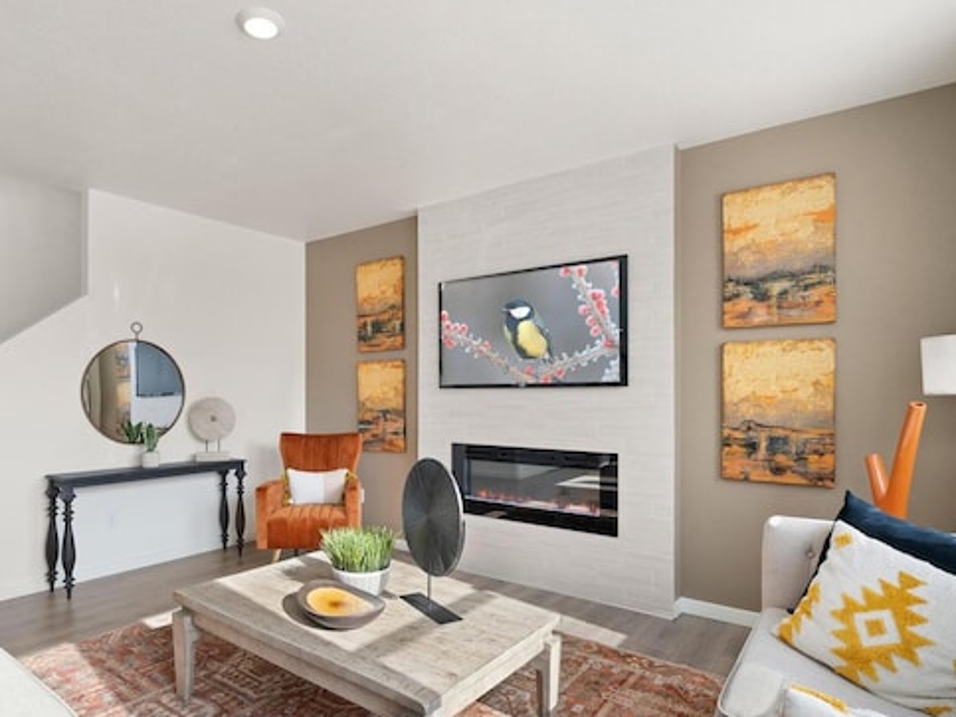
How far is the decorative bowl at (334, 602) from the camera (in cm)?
199.3
